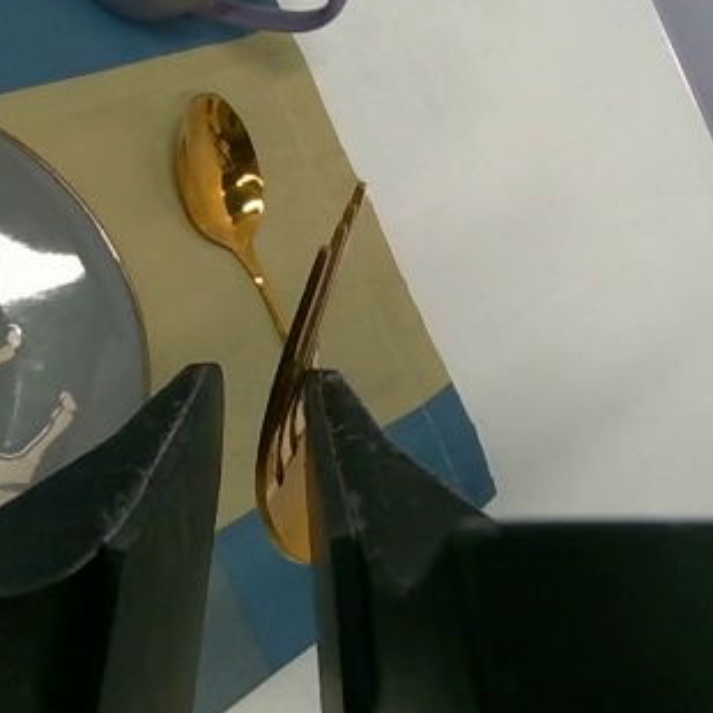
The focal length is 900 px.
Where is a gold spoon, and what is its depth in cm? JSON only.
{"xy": [226, 189], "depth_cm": 38.3}
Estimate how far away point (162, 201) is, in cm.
38.6
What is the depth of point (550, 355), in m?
0.486
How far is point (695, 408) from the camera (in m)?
0.538
